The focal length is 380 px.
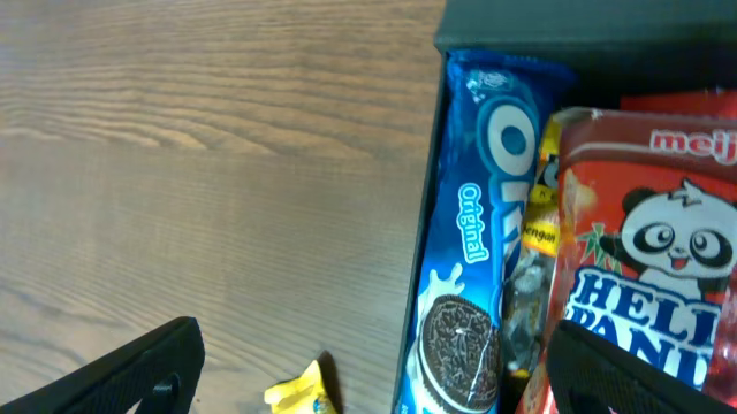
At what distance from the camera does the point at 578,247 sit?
0.417ft

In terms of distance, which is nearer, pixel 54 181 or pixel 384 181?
pixel 384 181

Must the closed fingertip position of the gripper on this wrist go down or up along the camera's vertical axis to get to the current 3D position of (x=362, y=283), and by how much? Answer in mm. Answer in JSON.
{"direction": "down", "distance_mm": 21}

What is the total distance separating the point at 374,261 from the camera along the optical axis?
0.867 ft

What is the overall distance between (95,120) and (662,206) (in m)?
0.48

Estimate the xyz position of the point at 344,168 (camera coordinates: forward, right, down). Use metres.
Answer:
(0.274, -0.019, -0.029)

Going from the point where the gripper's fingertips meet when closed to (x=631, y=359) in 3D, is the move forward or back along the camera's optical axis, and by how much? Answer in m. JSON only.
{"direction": "back", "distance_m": 0.025}

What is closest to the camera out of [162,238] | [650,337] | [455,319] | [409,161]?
[650,337]

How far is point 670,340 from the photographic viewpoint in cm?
11.0

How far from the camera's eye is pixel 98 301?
0.39 m

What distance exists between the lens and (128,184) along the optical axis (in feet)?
1.21

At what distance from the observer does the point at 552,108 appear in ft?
0.56

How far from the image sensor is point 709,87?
159mm

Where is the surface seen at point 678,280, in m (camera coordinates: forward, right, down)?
(0.110, 0.092, 0.022)

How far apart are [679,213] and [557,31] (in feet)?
0.27

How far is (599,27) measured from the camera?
14.2cm

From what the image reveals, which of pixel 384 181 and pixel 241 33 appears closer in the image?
pixel 384 181

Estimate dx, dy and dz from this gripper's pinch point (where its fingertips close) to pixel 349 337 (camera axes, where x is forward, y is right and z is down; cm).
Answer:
(17.6, -1.5, 6.1)

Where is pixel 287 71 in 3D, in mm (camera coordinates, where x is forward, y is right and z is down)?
(295, -67, -108)

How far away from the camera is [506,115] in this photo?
0.16 metres

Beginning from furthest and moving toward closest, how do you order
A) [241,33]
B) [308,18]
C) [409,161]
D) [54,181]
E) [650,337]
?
1. [54,181]
2. [241,33]
3. [308,18]
4. [409,161]
5. [650,337]

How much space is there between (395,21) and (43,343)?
1.688ft

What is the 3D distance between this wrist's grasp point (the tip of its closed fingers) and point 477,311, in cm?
6.9

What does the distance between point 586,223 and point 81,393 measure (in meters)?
0.14

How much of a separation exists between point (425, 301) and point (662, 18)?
140 mm

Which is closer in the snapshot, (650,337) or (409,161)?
(650,337)

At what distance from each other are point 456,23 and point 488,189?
0.08 metres
